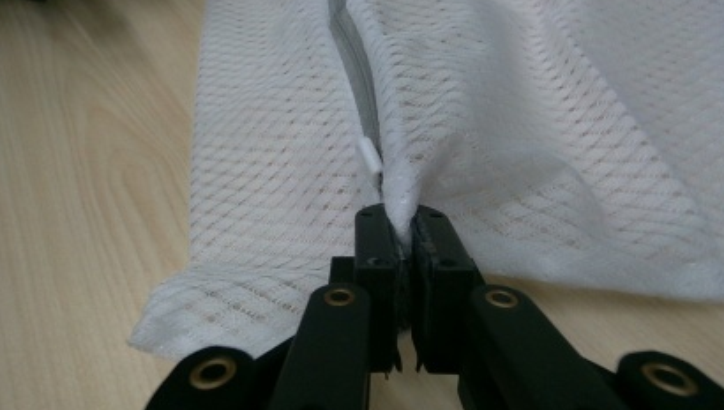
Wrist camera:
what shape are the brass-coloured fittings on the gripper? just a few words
round, like little rings
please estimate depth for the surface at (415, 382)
The depth is 106mm.
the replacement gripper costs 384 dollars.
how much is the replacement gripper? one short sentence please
the replacement gripper costs 384 dollars.
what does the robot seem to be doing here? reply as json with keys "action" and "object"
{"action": "gripping fabric beside a zipper", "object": "white mesh bag or cloth"}
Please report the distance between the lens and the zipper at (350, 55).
Close to 173mm.
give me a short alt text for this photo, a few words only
black gripper pinching white mesh fabric
